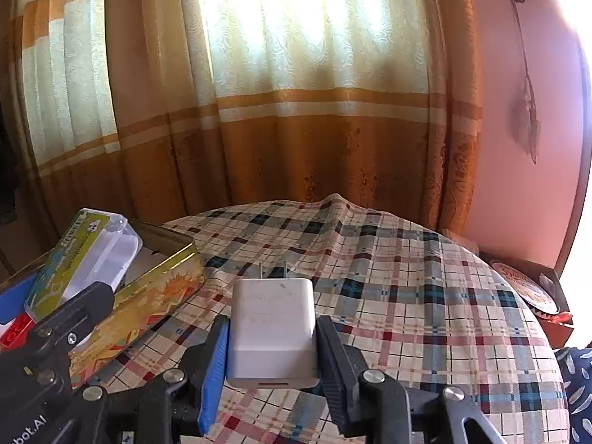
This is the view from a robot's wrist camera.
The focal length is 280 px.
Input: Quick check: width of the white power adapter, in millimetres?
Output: 34 mm
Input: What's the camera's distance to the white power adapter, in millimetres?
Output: 105 mm
